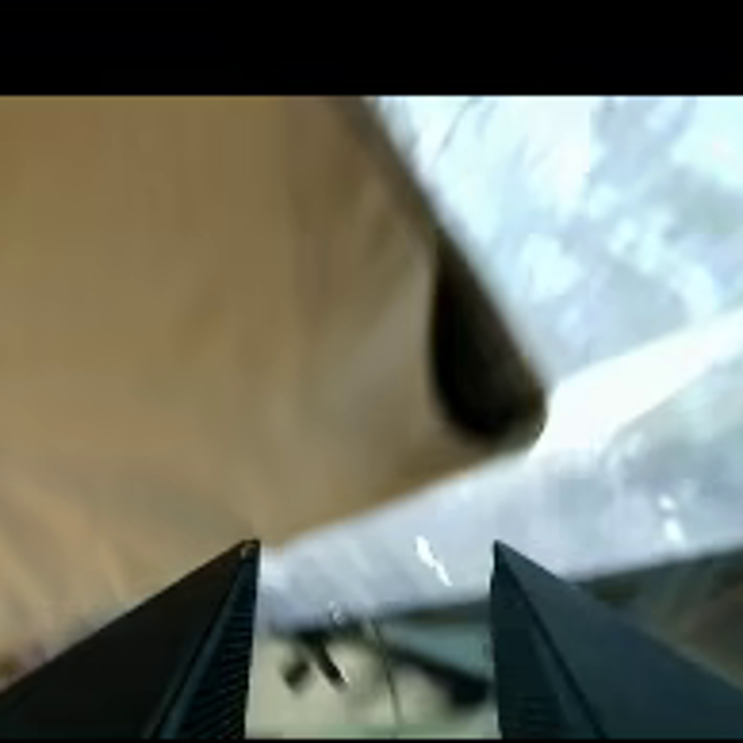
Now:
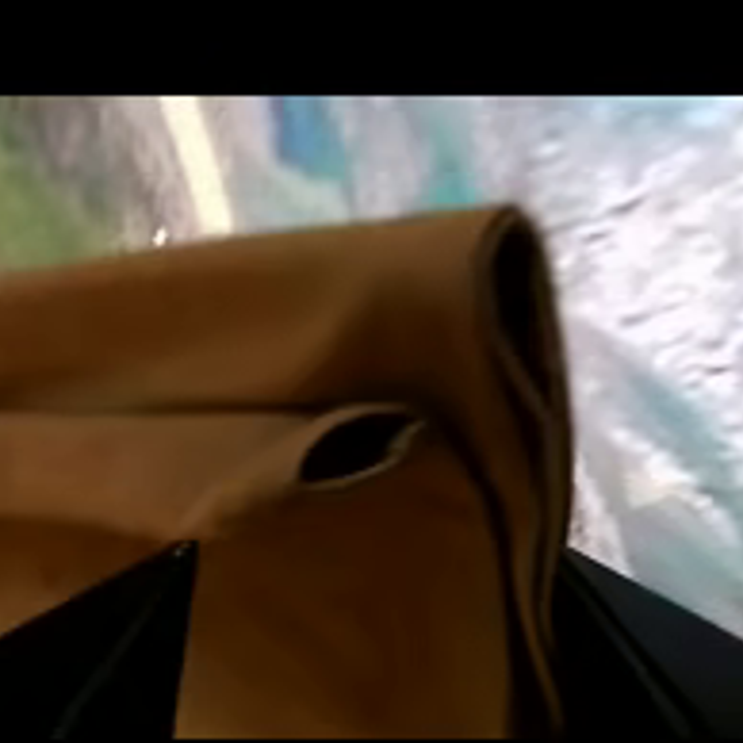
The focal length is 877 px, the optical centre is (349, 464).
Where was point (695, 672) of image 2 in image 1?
on the gripper
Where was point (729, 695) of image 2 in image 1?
on the gripper
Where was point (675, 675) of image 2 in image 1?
on the gripper
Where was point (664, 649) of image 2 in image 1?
on the gripper
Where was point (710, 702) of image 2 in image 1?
on the gripper
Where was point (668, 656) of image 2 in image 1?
on the gripper
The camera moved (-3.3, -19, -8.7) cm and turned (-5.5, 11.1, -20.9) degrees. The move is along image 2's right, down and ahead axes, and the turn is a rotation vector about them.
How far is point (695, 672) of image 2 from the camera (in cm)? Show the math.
Same point in image 1: it moves with the camera, so can't triangulate
Estimated depth ≈ 11.5 cm
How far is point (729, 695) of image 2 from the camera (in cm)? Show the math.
Same point in image 1: it moves with the camera, so can't triangulate
Estimated depth ≈ 10.8 cm
